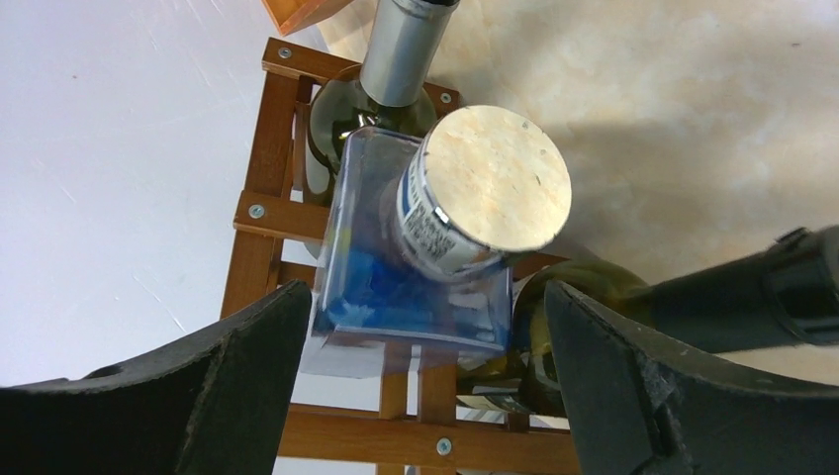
Say whether the rack at (392, 439) is left of the gripper. Format: JSON
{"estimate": true}
In the direction the gripper is pointing, how far off is the wine bottle at (374, 96)? Give it in centimetres. Format: JSON
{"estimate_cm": 9.3}
Left or right of the claw is the wine bottle at (374, 96)? Format: JSON
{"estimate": "left"}
